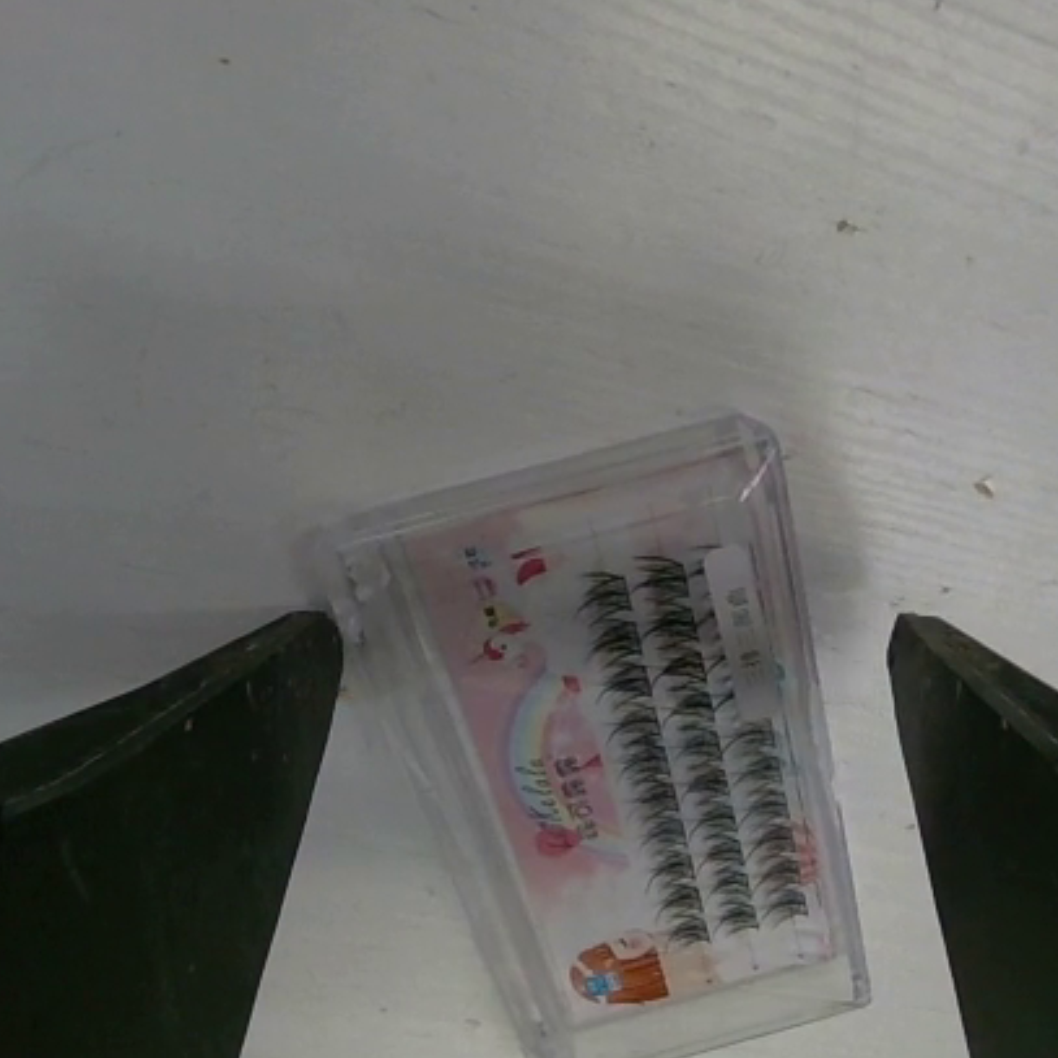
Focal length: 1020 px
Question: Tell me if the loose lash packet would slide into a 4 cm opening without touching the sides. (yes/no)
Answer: No.

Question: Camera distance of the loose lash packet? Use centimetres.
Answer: 17.8

